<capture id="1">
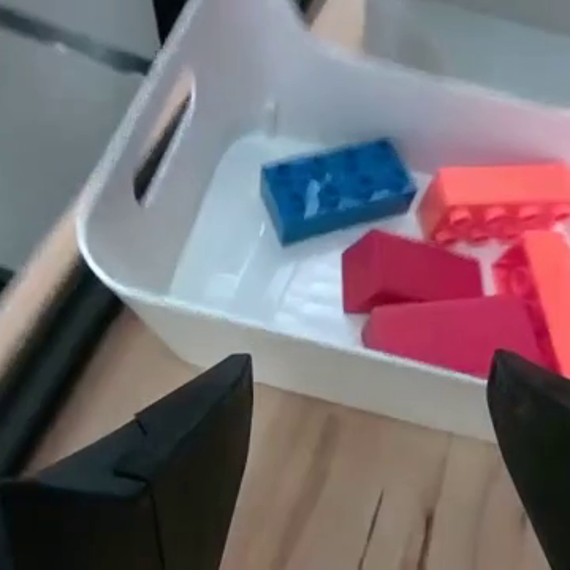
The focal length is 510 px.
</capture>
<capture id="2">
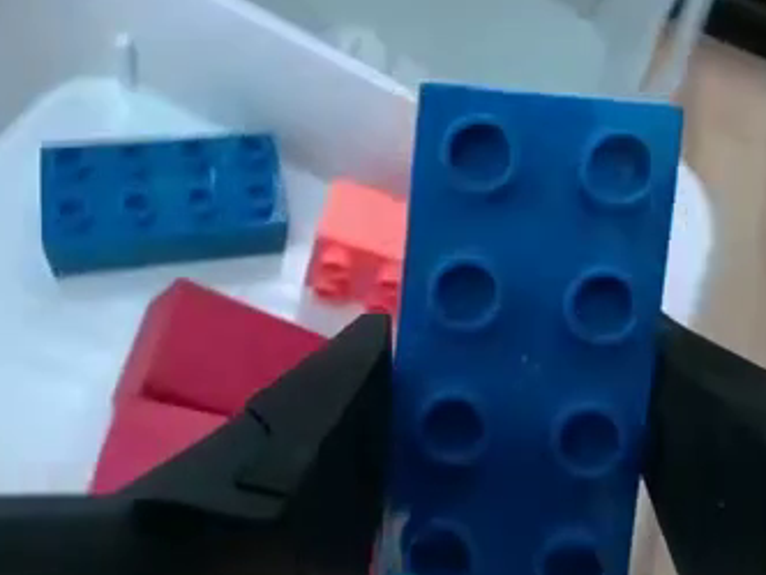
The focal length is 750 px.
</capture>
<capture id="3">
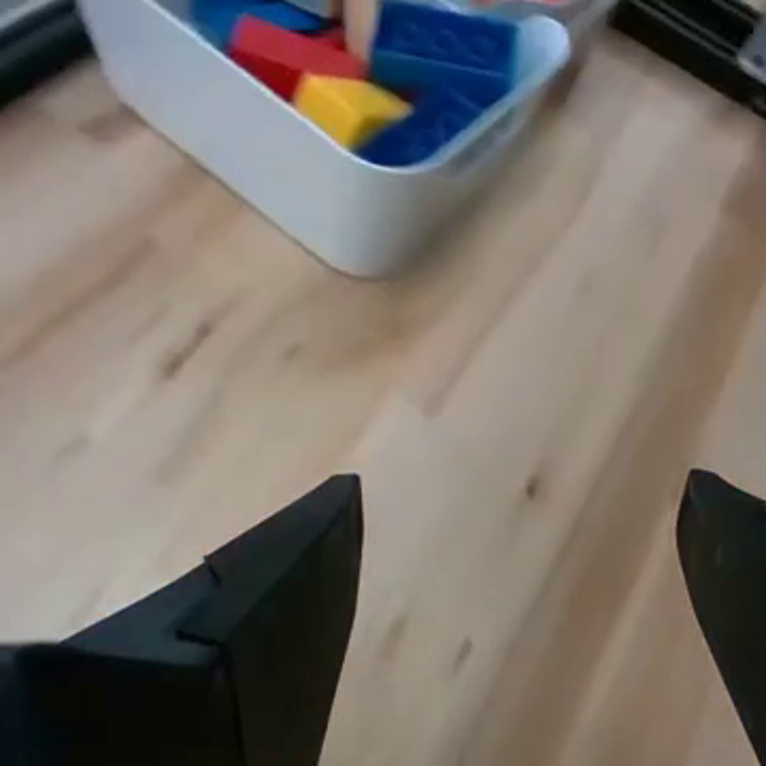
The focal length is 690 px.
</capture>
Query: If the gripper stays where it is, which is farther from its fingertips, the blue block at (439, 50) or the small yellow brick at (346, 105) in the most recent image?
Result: blue block
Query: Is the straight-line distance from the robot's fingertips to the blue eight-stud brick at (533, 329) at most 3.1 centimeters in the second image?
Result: yes
